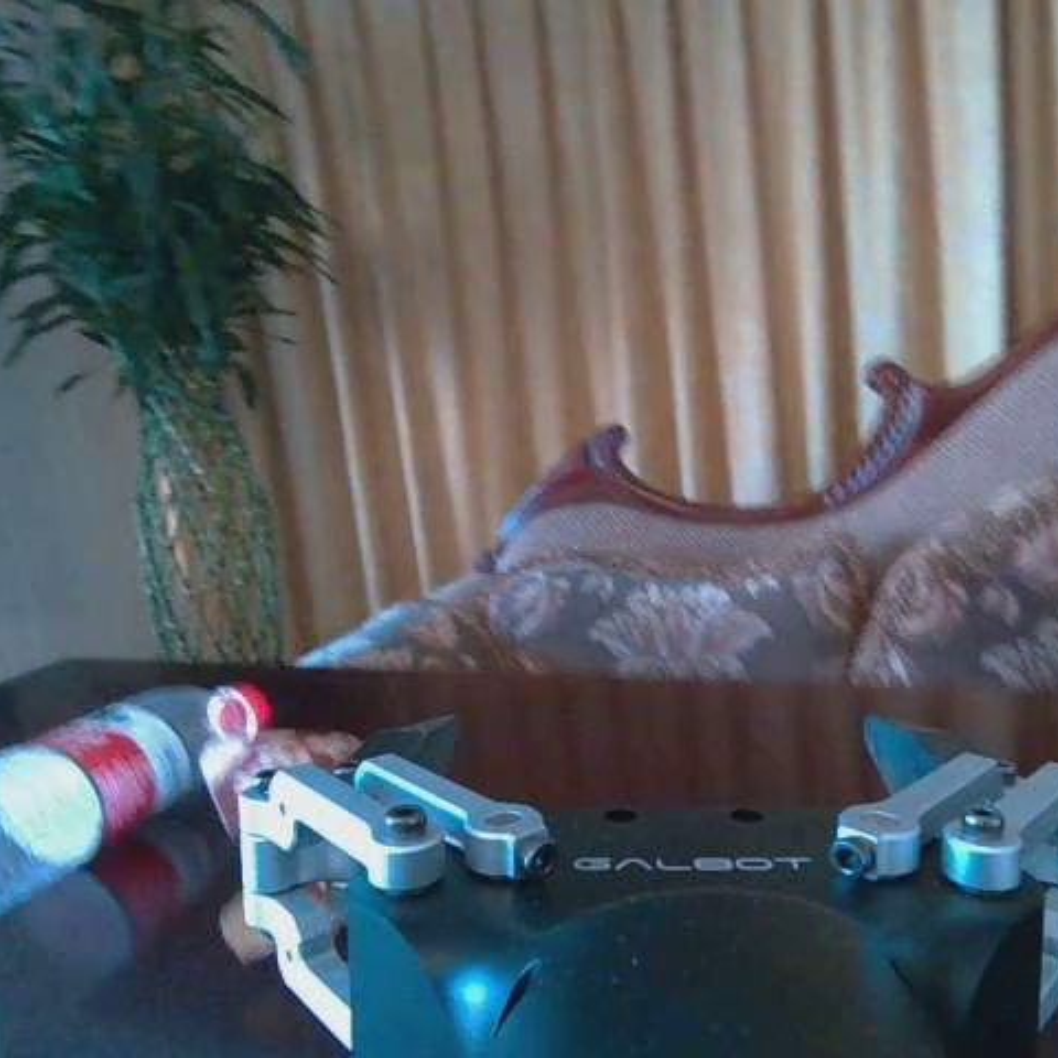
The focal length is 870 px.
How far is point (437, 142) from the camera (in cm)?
236.0
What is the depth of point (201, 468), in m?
2.004
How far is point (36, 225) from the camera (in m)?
1.830
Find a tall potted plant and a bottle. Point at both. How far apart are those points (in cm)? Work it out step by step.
Tall potted plant: pixel (133, 225), depth ≈ 182.4 cm
Bottle: pixel (25, 814), depth ≈ 37.6 cm
Difference across the image ≈ 110.4 cm
Depth difference = 182.4 − 37.6 = 144.8 cm
Distance = √(difference across the image² + depth difference²) = √(110.4² + 144.8²) = 182.1 cm
